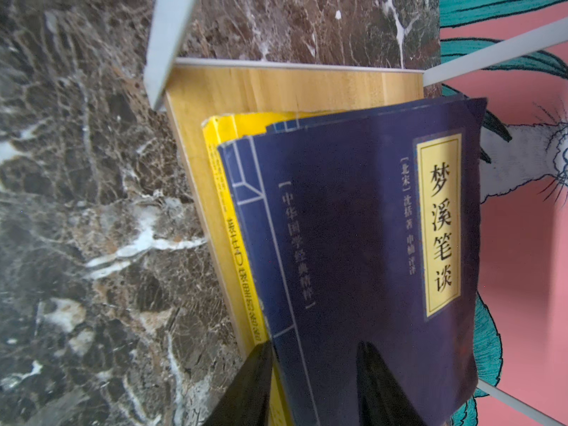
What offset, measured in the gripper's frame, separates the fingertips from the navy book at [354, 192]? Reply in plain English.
To land the fingertips on the navy book at [354, 192], translate the gripper 0.7 in to the right, 2.1 in up and 1.2 in forward.
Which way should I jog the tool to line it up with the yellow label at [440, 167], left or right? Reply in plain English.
Compared with the jaws, the yellow label at [440, 167] is off to the right.
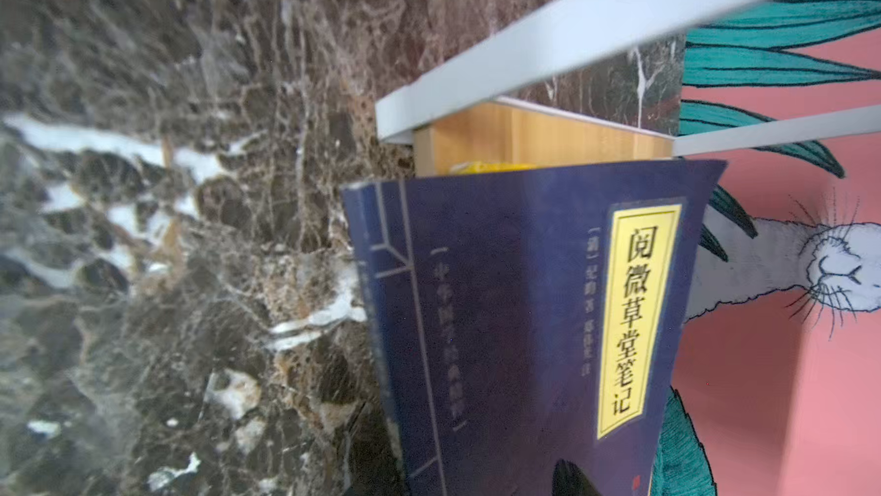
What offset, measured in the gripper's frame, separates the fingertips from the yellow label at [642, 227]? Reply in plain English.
To land the fingertips on the yellow label at [642, 227], translate the gripper 2.4 in to the right, 2.1 in up and 2.0 in forward.
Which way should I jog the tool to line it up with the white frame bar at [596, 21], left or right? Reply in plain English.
Compared with the jaws, the white frame bar at [596, 21] is off to the right.
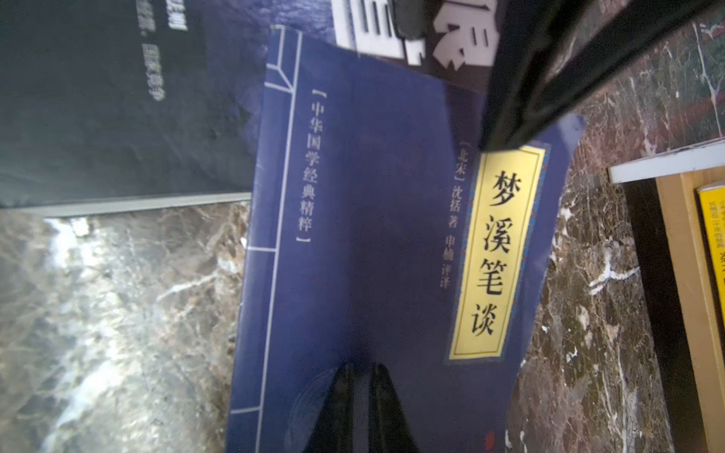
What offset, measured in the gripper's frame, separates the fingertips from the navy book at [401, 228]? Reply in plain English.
To land the fingertips on the navy book at [401, 228], translate the gripper 0.7 in to the right, 1.8 in up and 1.0 in forward.
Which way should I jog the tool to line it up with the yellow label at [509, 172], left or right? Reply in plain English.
Compared with the jaws, the yellow label at [509, 172] is off to the right.
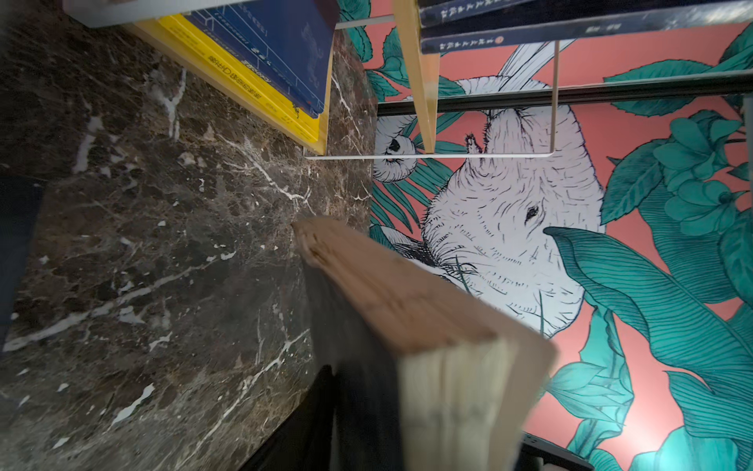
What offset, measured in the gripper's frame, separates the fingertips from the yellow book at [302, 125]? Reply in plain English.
To land the fingertips on the yellow book at [302, 125], translate the gripper 3.1 in to the left, 1.8 in up and 11.5 in forward.
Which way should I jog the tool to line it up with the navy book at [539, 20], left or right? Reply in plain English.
Compared with the jaws, the navy book at [539, 20] is off to the right.
